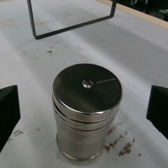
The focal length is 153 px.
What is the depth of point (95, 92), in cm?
8.3
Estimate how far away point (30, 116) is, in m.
0.164
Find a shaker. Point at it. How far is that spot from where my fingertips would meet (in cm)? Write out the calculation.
Where the fingertips would meet: pixel (81, 92), depth ≈ 11.2 cm
Shaker: pixel (87, 112), depth ≈ 7.5 cm
Ahead = object depth - fingertip depth = 7.5 - 11.2 = -3.7 cm
Right of the fingertips ≈ 0.0 cm
Down from the fingertips ≈ 0.8 cm
Straight-line distance = √(ahead² + right² + down²) = √((-3.7)² + 0.0² + 0.8²) = 3.8 cm
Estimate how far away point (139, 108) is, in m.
0.173
